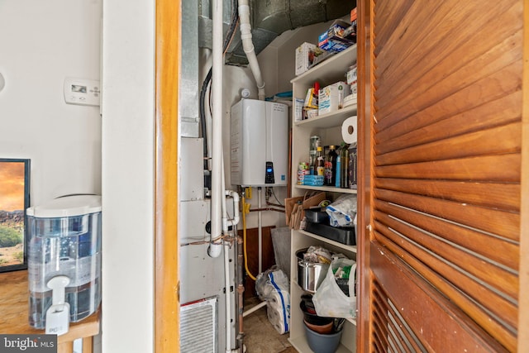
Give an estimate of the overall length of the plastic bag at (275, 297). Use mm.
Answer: That's around 419 millimeters.
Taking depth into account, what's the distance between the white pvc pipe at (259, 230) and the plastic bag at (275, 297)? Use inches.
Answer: About 20.5 inches, straight-line.
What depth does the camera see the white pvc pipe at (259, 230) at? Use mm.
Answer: It's 2019 millimeters away.
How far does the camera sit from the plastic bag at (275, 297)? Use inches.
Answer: The camera is 64.5 inches from the plastic bag at (275, 297).
